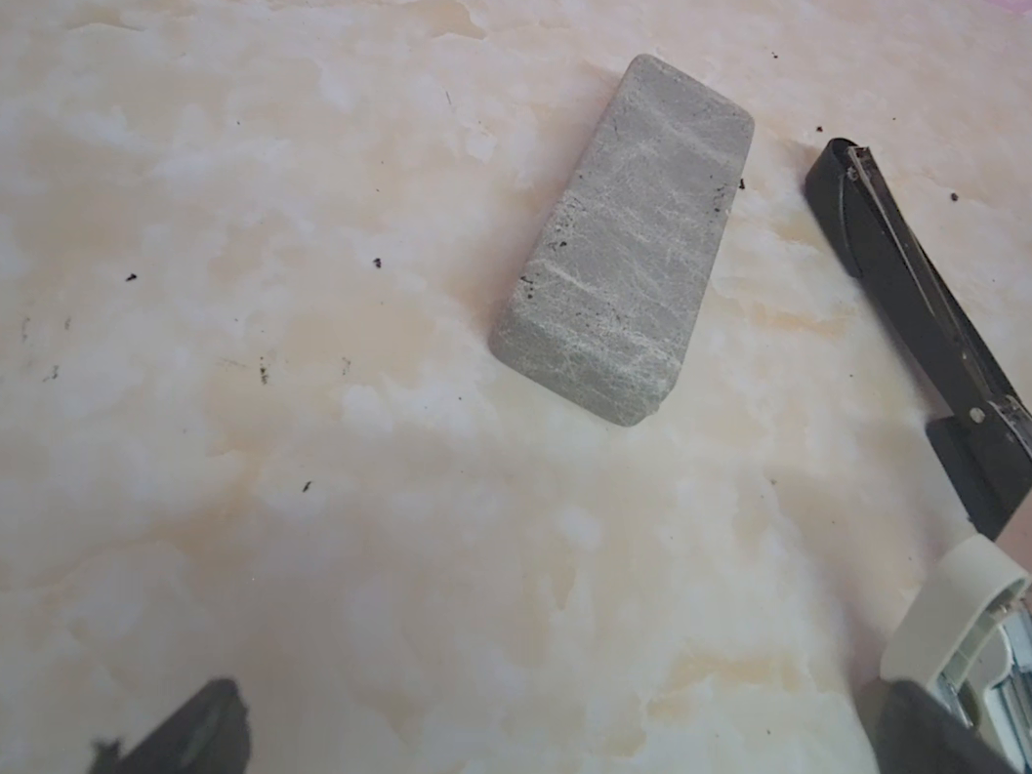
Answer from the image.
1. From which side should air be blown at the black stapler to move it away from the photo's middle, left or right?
left
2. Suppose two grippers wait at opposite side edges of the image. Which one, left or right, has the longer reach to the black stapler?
left
